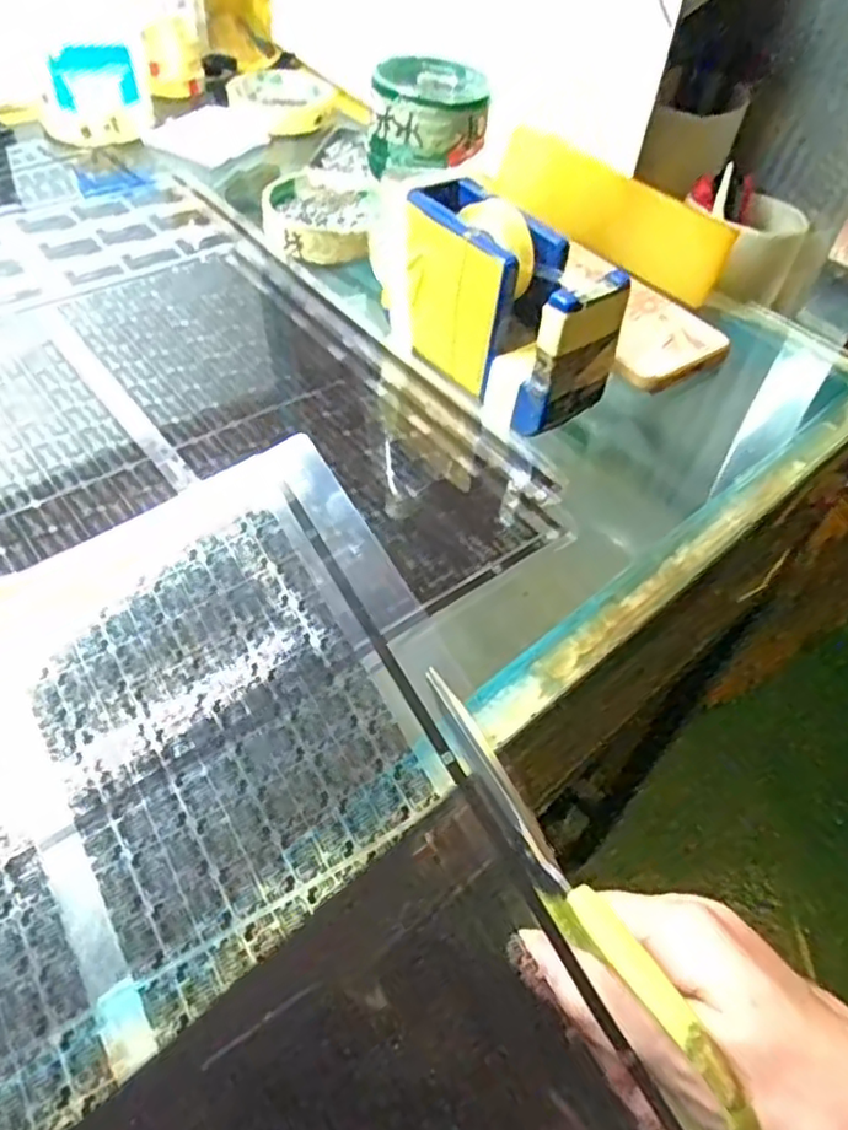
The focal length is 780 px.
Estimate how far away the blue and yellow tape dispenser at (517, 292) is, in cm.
39.4
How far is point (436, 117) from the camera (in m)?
0.41
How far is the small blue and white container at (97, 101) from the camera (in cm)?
57.4
